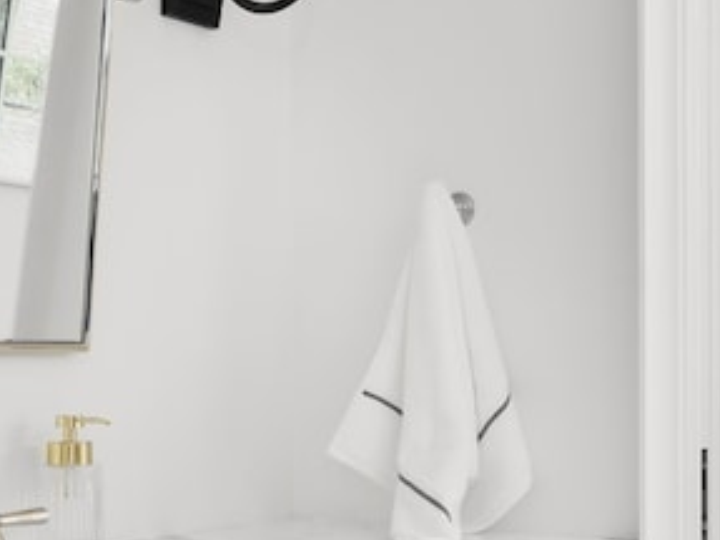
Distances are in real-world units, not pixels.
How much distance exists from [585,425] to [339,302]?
443mm

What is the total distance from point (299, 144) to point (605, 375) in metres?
0.62

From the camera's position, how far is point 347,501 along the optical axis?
2.06 meters

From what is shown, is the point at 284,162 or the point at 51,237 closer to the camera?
the point at 51,237

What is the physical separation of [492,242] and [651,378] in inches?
12.6

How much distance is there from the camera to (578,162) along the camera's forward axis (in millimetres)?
1886

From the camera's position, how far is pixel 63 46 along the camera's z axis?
5.69ft

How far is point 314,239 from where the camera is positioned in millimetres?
2120

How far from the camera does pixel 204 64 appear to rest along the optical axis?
2.00m

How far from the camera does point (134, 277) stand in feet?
6.17

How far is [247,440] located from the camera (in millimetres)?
2042

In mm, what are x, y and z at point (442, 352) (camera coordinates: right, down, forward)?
(111, 111, 1802)

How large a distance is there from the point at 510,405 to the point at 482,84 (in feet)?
1.54

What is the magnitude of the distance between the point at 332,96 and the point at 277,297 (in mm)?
321

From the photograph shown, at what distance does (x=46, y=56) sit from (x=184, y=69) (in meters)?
0.30

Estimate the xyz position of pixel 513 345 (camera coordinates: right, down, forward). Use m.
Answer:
(0.22, 0.11, 1.93)

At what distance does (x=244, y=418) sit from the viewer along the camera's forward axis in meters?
2.04

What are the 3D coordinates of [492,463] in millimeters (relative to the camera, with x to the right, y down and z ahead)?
(185, 270, 1873)

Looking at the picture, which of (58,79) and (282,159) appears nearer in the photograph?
(58,79)

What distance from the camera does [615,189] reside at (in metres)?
1.85

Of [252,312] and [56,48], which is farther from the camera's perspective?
[252,312]
